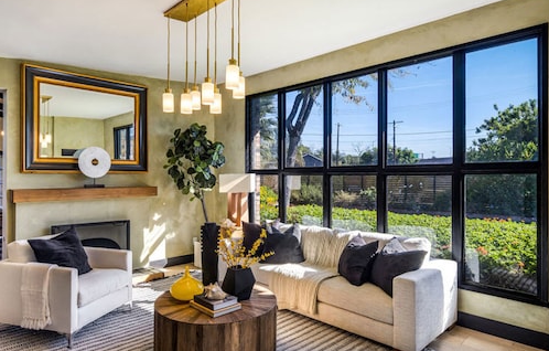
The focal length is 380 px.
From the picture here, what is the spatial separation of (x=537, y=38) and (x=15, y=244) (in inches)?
189

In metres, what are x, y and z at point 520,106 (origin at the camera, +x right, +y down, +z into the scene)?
(2.06, -0.57, 3.26)

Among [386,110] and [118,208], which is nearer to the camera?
[386,110]

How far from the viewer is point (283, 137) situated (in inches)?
205

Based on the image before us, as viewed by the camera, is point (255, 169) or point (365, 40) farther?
point (255, 169)

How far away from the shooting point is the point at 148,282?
4.87 metres

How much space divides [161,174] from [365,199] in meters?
3.14

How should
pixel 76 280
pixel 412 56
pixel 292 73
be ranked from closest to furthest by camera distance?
1. pixel 76 280
2. pixel 412 56
3. pixel 292 73

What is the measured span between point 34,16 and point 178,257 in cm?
384

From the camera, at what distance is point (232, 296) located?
2845 millimetres

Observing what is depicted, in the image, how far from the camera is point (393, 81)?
4104 millimetres

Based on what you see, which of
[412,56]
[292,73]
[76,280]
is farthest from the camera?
[292,73]

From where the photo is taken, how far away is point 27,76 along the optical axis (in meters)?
4.53

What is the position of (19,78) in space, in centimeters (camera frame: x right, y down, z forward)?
(-312, -118, 454)

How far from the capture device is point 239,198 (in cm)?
527

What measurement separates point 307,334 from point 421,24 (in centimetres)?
312

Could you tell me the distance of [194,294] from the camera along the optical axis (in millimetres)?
2927

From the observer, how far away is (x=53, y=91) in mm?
4772

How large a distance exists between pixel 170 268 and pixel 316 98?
3.30m

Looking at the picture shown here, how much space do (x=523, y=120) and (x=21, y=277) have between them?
4.39 m

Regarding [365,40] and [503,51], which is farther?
[365,40]

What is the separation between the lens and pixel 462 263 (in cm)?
356

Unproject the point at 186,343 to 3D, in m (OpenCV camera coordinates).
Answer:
(-0.60, 1.14, 2.54)
